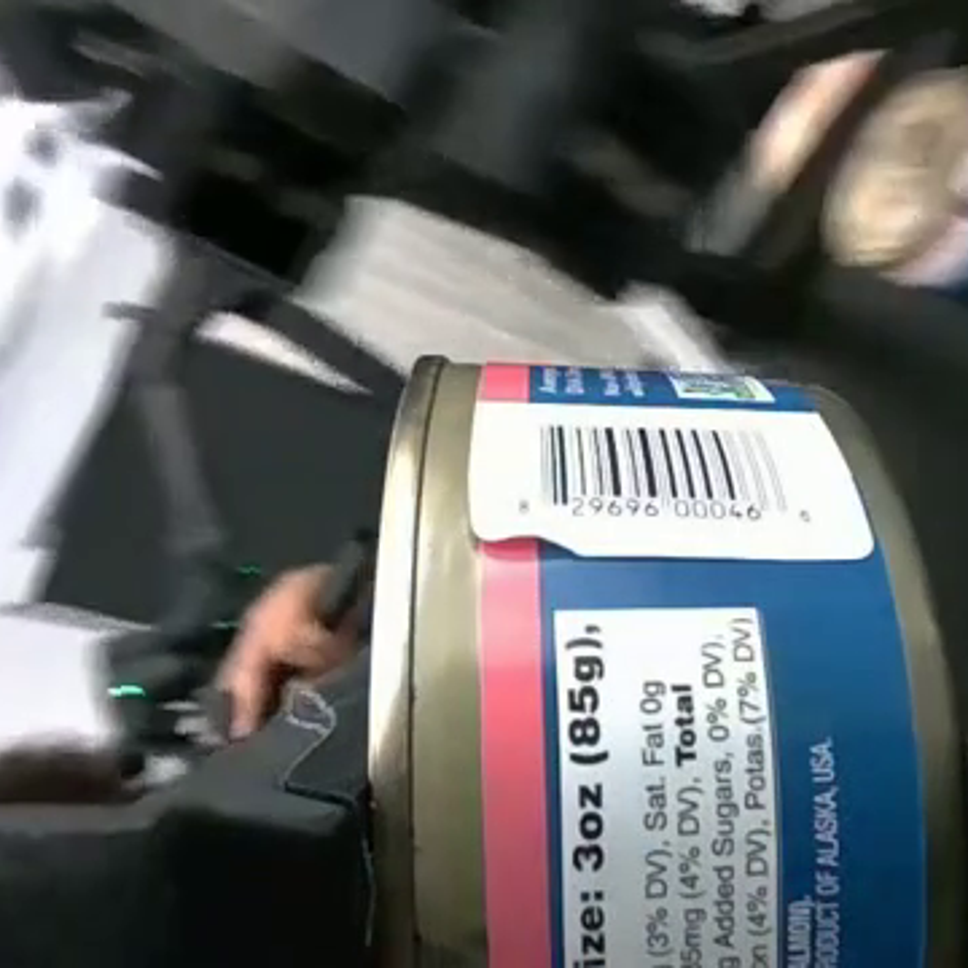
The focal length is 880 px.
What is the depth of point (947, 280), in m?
0.369
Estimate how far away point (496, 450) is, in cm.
7.8
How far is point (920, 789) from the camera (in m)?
0.064
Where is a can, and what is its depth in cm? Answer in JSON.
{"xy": [665, 775], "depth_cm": 6.1}
